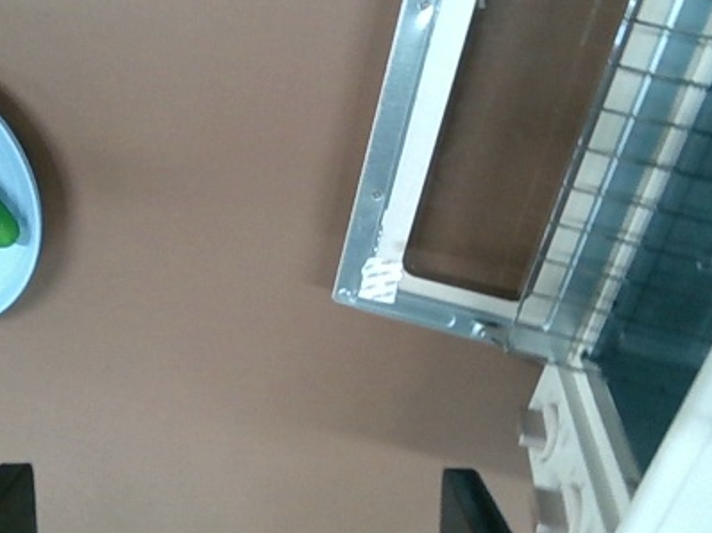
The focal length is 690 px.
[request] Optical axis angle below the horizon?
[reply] around 64°
